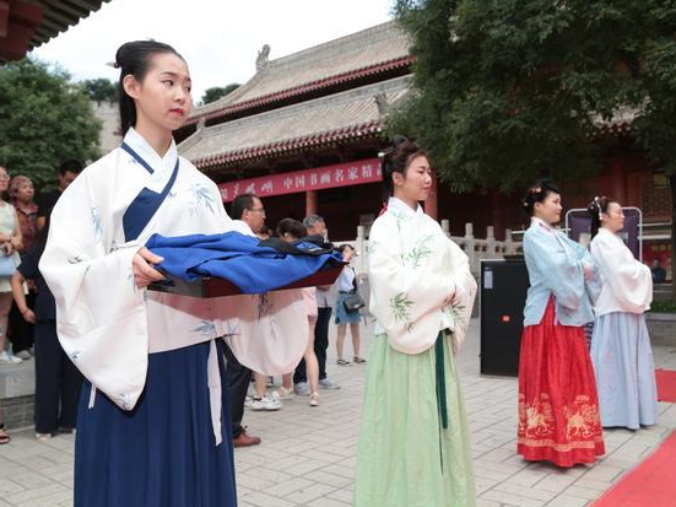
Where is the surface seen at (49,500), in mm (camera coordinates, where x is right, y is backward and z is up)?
(-1605, -3332, -1373)

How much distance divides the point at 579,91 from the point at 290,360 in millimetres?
7175

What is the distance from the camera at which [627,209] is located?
9.04 m

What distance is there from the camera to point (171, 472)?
1.76 m

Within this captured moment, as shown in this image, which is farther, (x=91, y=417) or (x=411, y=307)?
(x=411, y=307)

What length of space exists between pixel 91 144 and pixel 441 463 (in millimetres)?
23068

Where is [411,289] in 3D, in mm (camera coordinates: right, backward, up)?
(331, -2748, -160)

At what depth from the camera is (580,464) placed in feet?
13.2

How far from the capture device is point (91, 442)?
5.78 ft

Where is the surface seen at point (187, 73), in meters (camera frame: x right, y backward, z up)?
(-0.48, -1.92, 0.57)

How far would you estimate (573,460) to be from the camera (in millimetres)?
3942

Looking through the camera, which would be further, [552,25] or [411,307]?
[552,25]

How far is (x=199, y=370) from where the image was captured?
6.08 feet

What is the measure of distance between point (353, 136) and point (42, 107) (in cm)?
1276

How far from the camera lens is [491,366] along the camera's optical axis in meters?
7.28

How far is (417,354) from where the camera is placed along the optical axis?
2804 millimetres

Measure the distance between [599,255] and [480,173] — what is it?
15.1ft

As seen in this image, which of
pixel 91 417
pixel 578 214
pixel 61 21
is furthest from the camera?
pixel 578 214

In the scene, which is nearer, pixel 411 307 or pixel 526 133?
pixel 411 307

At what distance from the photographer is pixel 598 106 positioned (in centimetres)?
806

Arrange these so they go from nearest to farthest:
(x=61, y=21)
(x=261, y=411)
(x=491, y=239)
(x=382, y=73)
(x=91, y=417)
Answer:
(x=91, y=417)
(x=261, y=411)
(x=61, y=21)
(x=491, y=239)
(x=382, y=73)

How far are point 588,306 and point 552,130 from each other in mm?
5477

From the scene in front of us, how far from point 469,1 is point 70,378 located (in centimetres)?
728
